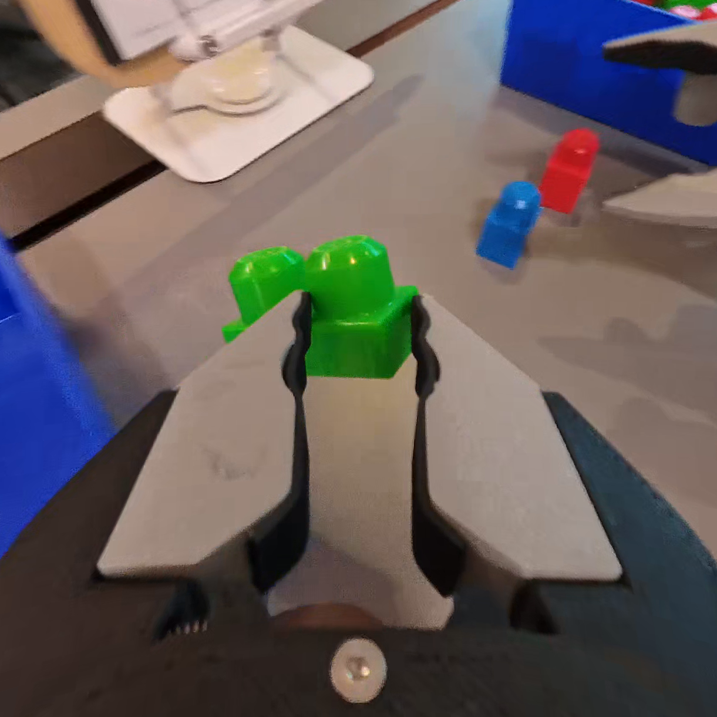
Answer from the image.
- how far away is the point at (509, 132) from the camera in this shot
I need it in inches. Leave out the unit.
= 16.9
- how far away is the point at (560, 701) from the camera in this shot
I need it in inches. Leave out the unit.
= 1.9
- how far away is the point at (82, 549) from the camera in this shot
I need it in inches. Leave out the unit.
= 2.6
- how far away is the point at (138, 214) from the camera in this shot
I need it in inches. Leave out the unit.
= 15.0
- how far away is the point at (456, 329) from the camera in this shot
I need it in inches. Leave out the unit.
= 4.4
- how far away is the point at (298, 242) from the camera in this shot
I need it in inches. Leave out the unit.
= 14.4
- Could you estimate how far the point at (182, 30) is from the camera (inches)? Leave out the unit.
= 10.9
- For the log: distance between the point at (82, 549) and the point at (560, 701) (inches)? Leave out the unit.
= 2.4
